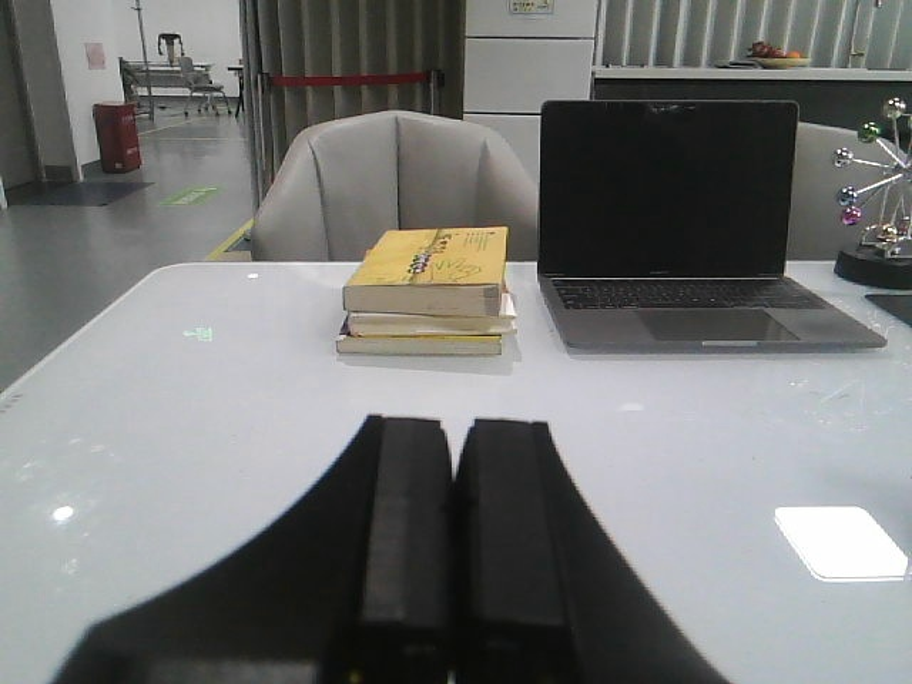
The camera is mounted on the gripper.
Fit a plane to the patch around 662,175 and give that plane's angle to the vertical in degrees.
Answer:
7°
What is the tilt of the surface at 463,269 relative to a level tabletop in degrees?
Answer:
4°
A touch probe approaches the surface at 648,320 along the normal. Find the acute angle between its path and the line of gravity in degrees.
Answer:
1°
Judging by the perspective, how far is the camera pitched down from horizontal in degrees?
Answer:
23°
